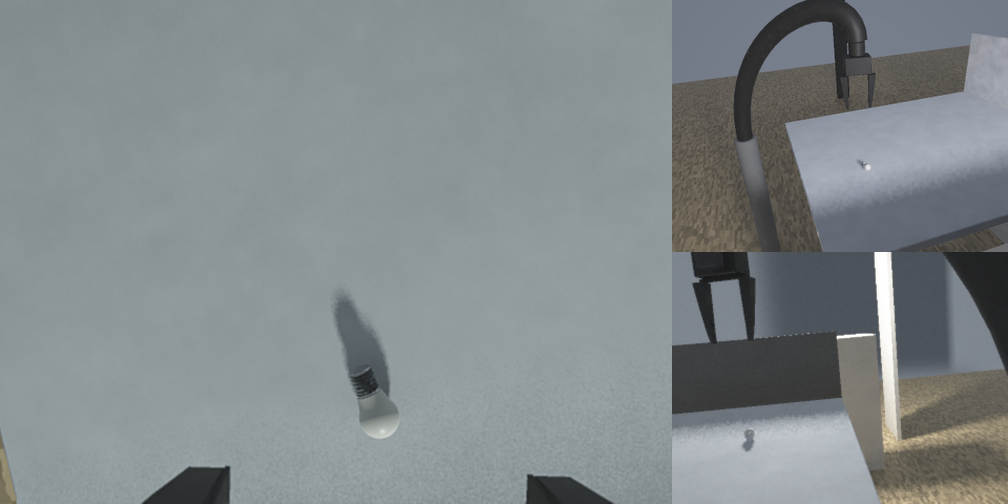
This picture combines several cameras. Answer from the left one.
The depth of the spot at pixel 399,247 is 318 mm.
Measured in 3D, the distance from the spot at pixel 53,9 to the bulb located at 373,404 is 274 mm.
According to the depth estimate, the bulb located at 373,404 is 304 mm from the camera.
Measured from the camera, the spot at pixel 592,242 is 317 mm away.
